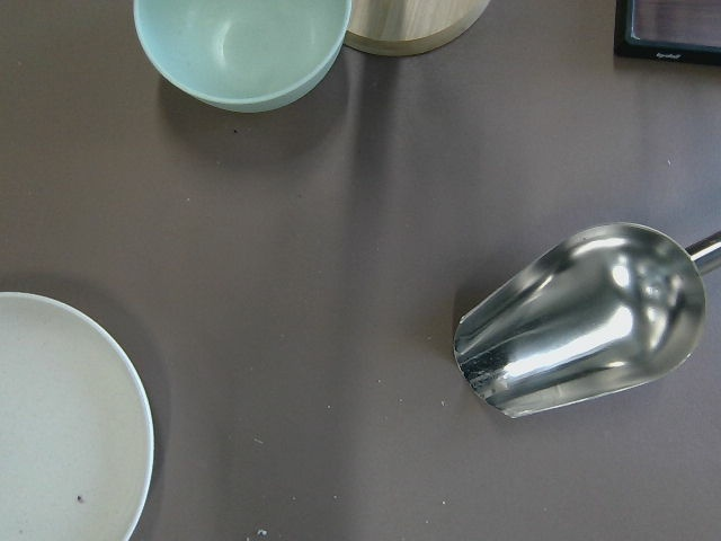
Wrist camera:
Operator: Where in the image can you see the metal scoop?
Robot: 581,318
